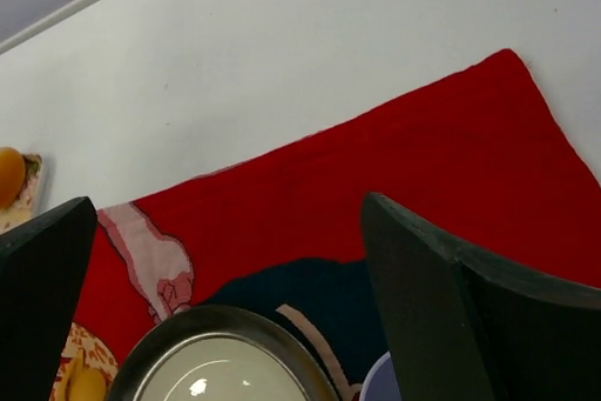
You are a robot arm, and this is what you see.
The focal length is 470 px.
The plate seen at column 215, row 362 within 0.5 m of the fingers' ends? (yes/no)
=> yes
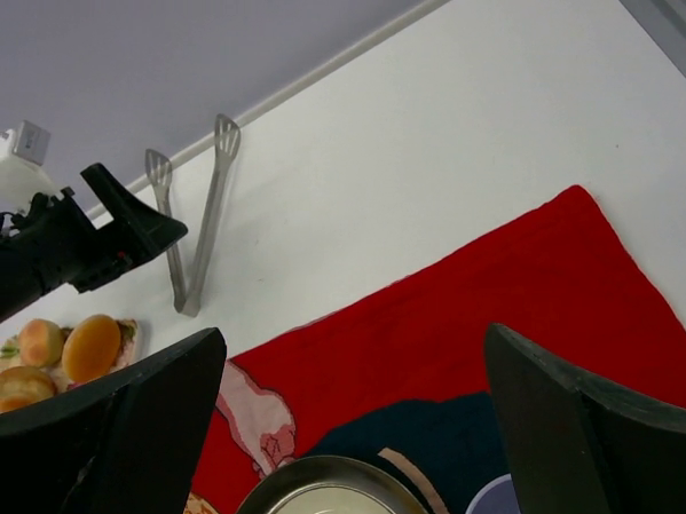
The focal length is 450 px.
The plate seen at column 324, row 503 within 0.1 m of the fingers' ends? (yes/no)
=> no
